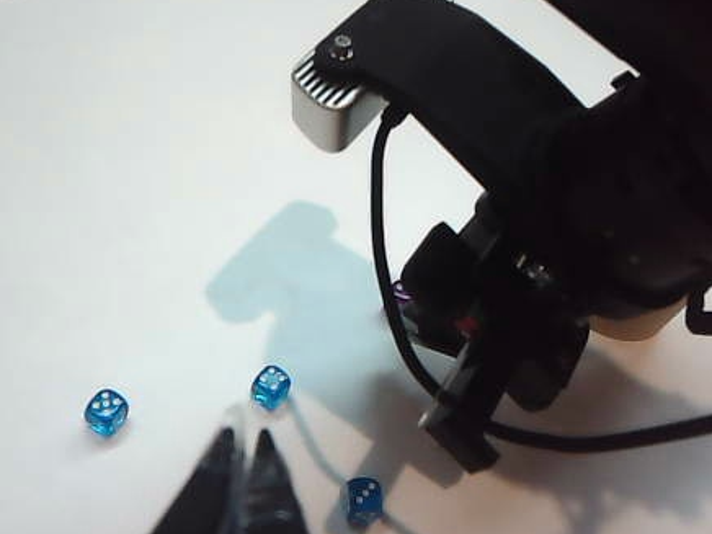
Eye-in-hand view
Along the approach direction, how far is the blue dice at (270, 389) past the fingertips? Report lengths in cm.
Roughly 14.1 cm.
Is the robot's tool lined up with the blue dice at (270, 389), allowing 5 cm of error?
No.
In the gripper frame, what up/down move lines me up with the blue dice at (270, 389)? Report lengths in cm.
Down: 13.3 cm.
